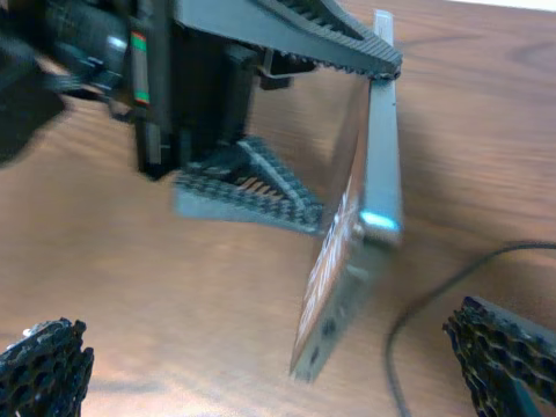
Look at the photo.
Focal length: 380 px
Find the distance between point (496, 136) and the phone at (357, 250). A rough figure will do.
Approx. 0.38 m
What's the camera's distance to the phone at (357, 250)? A rough figure will do.
Approx. 0.08 m
Work out how far point (1, 335) is from the camera's viewpoint. A rough figure will do.
Approx. 0.32 m
So which is further, point (278, 209) or point (134, 319)?
Point (134, 319)
Identify the one closer to the camera: point (9, 203) or point (148, 159).
Point (148, 159)
